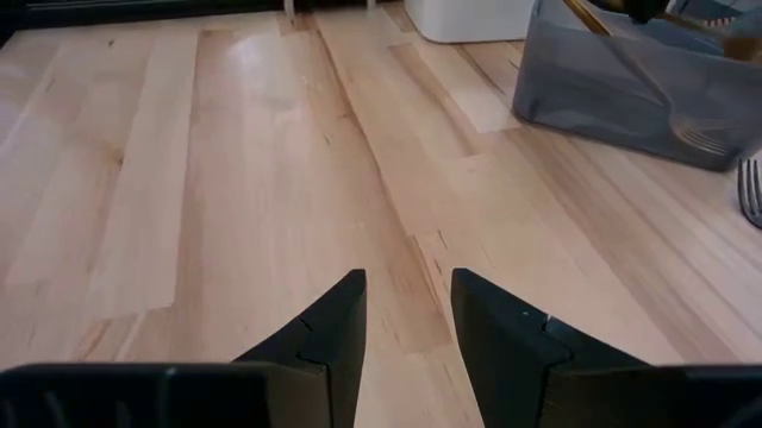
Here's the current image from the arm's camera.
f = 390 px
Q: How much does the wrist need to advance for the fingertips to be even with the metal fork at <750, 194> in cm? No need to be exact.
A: Close to 17 cm.
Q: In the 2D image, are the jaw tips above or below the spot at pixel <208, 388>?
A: In the 2D image, the jaw tips are above the spot at pixel <208, 388>.
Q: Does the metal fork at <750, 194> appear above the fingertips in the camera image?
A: Yes.
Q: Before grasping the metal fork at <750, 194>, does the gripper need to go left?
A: No.
